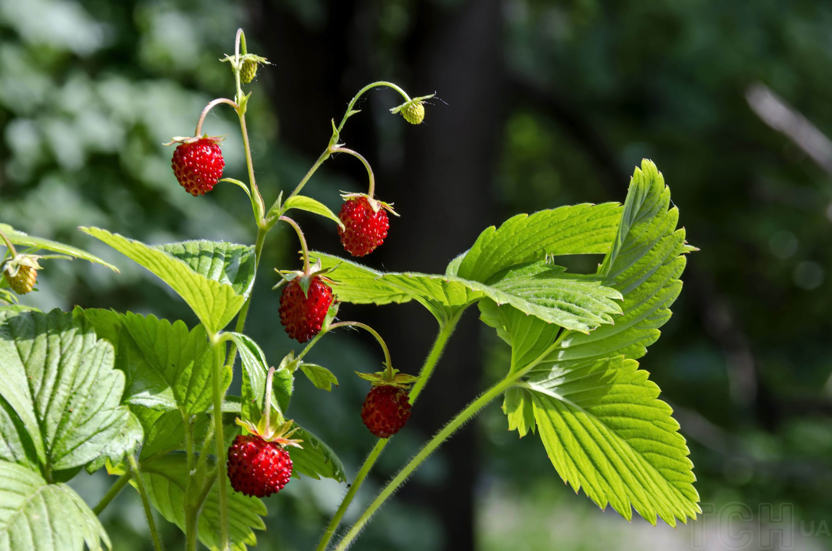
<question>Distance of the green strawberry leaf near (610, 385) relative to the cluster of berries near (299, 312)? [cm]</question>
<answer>~7.4 centimetres</answer>
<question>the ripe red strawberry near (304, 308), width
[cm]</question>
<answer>~1.1 centimetres</answer>
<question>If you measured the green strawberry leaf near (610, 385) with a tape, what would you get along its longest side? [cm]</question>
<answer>~8.0 centimetres</answer>
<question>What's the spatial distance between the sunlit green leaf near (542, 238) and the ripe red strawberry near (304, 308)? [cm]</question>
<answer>~5.8 centimetres</answer>
